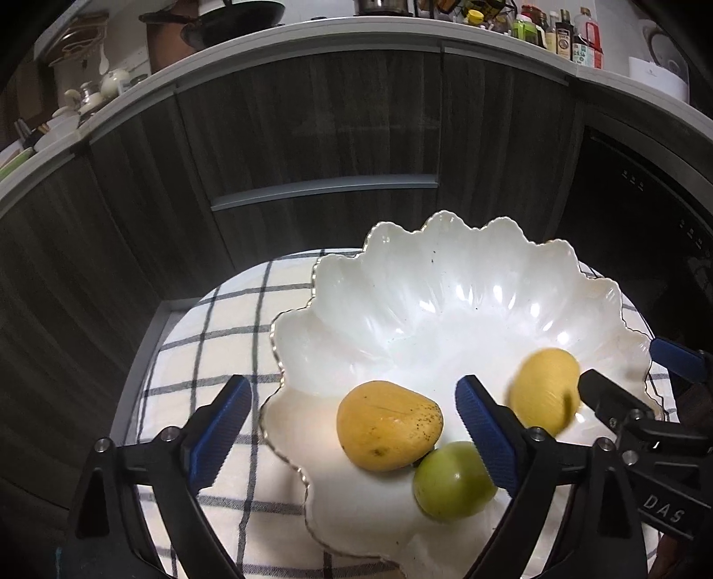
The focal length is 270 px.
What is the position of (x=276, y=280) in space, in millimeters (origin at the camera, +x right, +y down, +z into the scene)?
(-86, -24, 297)

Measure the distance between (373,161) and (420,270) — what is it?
44.6cm

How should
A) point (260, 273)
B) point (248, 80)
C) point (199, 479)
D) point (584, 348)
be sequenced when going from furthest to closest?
1. point (248, 80)
2. point (260, 273)
3. point (584, 348)
4. point (199, 479)

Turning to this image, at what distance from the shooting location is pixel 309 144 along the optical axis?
1.766 ft

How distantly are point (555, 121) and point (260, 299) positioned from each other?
0.783 meters

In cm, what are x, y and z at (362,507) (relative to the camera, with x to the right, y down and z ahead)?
(0.5, 11.1, 11.8)

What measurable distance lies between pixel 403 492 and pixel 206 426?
0.424 ft

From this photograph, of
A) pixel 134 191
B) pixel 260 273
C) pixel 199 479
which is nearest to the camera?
pixel 199 479

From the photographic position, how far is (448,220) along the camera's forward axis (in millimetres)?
234

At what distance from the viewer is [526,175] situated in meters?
0.566

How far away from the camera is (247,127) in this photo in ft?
1.606

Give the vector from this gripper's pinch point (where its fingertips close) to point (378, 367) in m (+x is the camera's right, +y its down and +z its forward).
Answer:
(0.020, 0.016, 0.079)

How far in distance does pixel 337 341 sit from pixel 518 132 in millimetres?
672

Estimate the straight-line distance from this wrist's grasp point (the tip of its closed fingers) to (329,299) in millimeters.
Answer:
81

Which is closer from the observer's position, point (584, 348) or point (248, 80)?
point (584, 348)

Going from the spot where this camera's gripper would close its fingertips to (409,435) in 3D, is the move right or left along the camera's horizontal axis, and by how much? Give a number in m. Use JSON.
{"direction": "right", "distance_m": 0.028}

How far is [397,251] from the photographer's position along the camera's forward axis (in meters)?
0.233

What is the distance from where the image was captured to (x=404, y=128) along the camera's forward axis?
0.513 m

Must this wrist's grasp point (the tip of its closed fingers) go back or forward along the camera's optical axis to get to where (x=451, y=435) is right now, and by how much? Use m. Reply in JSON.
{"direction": "forward", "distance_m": 0.039}

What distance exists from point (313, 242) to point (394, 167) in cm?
29.4

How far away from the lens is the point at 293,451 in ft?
0.399

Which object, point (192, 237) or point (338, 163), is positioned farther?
point (192, 237)

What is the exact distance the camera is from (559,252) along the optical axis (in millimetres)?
198

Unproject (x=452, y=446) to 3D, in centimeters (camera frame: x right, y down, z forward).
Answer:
(5.2, 7.6, 12.4)

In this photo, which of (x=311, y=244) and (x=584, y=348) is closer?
(x=584, y=348)

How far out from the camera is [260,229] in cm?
69.2

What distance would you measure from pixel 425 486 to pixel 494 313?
6.78 inches
